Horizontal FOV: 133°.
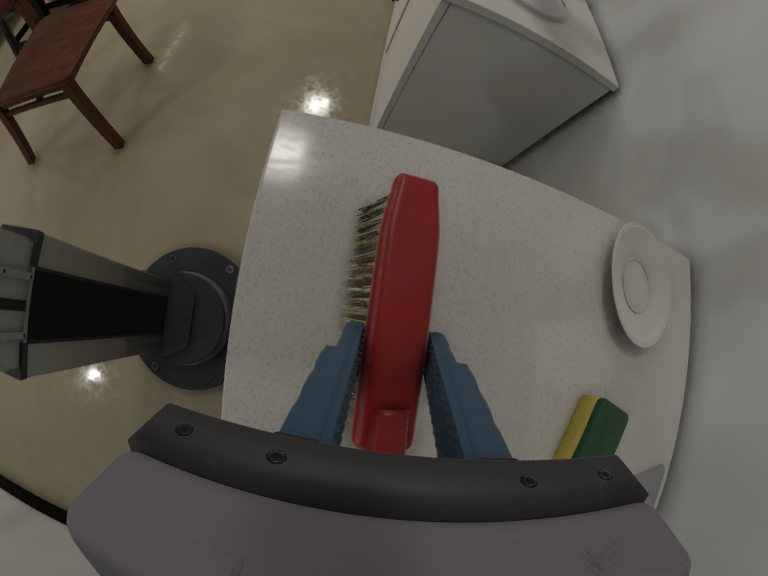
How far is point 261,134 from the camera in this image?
112.3 centimetres

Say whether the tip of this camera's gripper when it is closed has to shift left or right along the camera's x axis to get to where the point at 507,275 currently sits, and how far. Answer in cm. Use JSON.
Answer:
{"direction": "right", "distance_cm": 10.1}

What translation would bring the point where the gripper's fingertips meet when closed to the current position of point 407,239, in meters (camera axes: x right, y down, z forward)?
(0.007, -0.062, -0.022)

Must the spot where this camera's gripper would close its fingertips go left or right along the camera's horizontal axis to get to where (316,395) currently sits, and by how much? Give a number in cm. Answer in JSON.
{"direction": "left", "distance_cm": 3.0}

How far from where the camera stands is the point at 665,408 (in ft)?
1.106

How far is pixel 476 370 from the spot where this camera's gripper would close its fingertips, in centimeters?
9.3

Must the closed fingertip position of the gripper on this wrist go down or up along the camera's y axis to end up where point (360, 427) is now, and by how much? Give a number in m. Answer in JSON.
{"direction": "down", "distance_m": 0.039}

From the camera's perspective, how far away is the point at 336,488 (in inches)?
2.29

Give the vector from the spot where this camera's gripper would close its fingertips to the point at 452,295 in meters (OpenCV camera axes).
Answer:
(0.048, -0.029, 0.053)

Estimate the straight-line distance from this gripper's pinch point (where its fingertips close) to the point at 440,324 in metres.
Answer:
0.062

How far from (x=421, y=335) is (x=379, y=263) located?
46 millimetres

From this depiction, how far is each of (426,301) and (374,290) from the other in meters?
0.029

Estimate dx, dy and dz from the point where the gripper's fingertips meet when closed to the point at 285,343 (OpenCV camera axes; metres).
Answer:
(-0.075, 0.003, 0.017)

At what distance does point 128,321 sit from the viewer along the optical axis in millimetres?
611

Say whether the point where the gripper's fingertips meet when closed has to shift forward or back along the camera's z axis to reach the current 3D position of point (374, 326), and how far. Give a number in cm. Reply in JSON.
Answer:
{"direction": "back", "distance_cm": 3.0}

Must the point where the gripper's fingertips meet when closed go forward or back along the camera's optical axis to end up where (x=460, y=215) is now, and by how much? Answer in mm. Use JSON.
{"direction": "forward", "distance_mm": 63}

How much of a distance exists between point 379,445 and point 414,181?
5.88 inches

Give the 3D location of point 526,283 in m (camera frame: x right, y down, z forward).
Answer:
(0.128, -0.004, 0.279)

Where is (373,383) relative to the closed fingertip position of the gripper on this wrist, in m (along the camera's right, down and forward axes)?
(-0.012, 0.015, -0.036)

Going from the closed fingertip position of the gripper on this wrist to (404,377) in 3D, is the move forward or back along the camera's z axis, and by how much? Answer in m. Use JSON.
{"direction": "back", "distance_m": 0.032}
